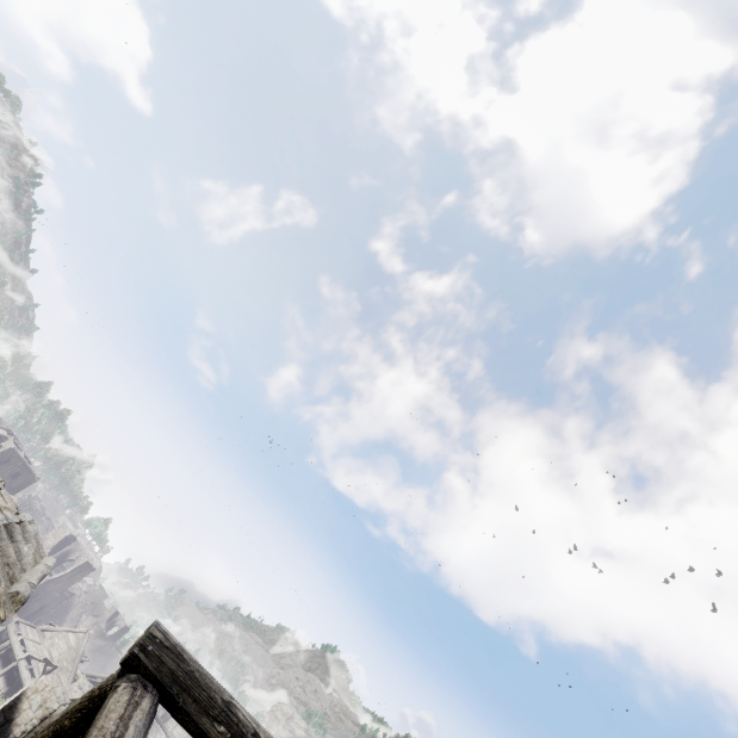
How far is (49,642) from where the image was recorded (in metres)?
34.6

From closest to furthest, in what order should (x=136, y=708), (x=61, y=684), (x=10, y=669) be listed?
(x=136, y=708) < (x=61, y=684) < (x=10, y=669)

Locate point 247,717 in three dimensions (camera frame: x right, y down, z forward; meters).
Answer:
(-1.28, 3.66, 3.96)

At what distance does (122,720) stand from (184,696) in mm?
686

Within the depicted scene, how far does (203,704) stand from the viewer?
12.3ft

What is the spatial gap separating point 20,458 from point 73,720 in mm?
56804

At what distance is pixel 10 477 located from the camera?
146ft

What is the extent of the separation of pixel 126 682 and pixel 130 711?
30 cm

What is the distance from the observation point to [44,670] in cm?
2808

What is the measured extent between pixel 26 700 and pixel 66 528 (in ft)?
166

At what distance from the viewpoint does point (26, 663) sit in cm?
3114

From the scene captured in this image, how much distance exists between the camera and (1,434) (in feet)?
147

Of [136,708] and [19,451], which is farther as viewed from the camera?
[19,451]

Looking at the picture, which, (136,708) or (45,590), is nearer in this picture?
(136,708)

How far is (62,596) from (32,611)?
5.17 meters

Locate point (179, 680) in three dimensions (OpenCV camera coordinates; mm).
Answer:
(-1880, 3092, 3741)

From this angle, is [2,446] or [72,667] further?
[2,446]

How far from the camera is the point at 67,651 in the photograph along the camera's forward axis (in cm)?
3373

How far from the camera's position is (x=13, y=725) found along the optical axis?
1343cm

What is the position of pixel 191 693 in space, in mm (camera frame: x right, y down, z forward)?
(-1764, 3225, 3743)

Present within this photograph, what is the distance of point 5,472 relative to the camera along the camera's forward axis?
4425 cm

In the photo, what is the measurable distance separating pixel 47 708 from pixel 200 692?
1711 centimetres

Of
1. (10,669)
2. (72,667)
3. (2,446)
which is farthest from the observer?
(2,446)
